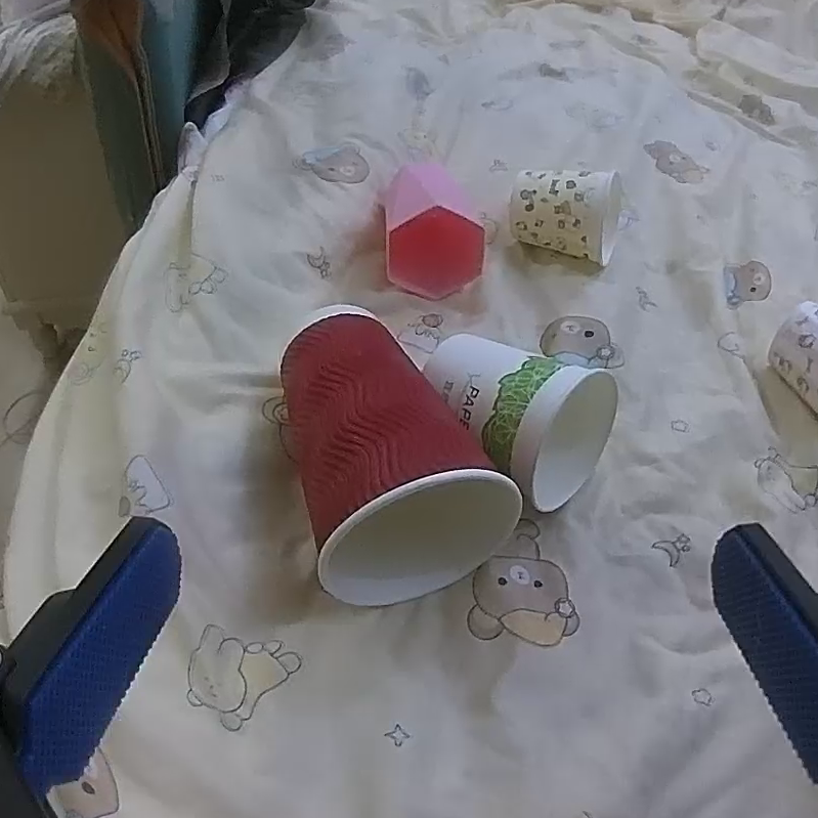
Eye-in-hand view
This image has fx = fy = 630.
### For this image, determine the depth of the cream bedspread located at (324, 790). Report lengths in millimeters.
179

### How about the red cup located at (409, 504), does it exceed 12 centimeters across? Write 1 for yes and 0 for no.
0

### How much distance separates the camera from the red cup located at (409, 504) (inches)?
8.7

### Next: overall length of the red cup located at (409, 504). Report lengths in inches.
4.9

